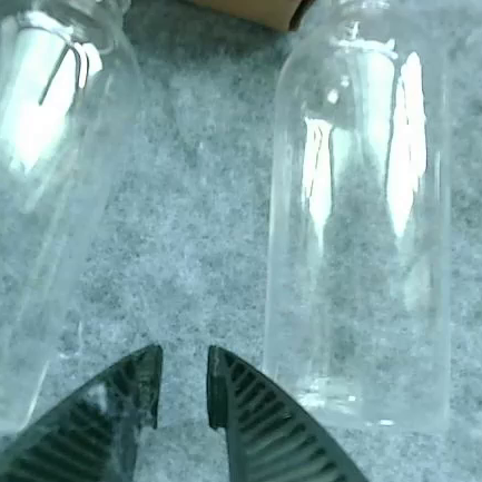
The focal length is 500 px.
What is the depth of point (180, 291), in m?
0.135
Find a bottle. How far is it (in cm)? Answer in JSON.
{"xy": [357, 299], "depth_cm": 14.2}
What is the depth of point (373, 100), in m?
0.149
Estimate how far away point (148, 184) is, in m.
0.136
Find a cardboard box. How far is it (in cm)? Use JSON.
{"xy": [276, 17], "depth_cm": 13.9}
